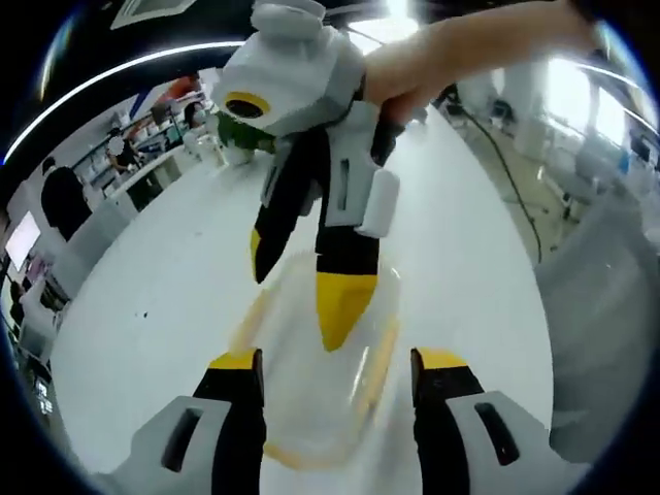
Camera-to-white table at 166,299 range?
~0.280 meters
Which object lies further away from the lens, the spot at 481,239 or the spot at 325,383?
the spot at 481,239
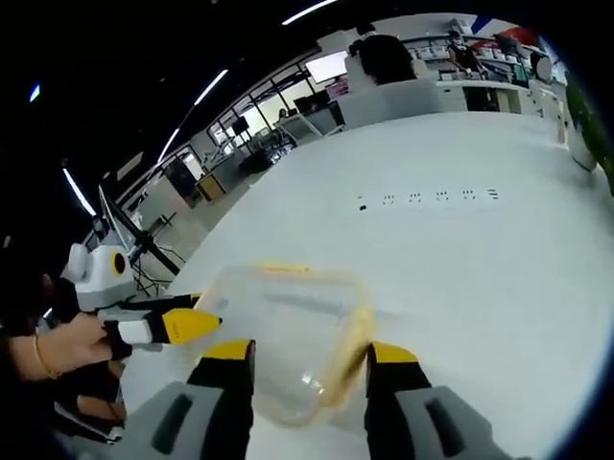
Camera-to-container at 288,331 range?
~0.207 meters
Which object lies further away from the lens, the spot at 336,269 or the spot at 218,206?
the spot at 218,206
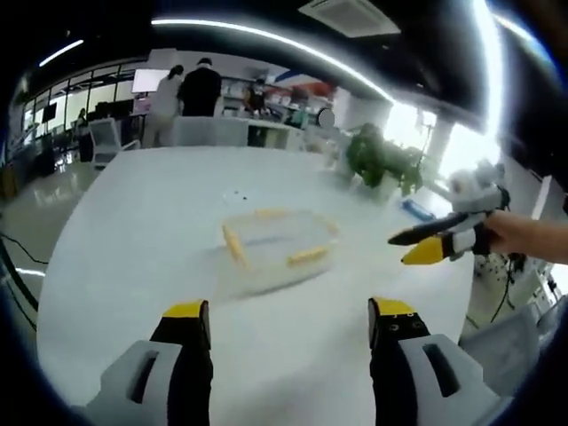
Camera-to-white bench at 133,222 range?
~0.294 meters
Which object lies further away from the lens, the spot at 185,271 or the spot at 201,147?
the spot at 201,147
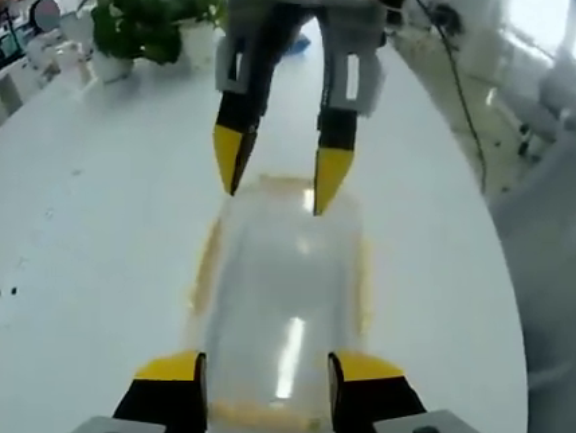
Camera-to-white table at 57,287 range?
~0.231 meters
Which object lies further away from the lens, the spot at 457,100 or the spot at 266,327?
the spot at 457,100
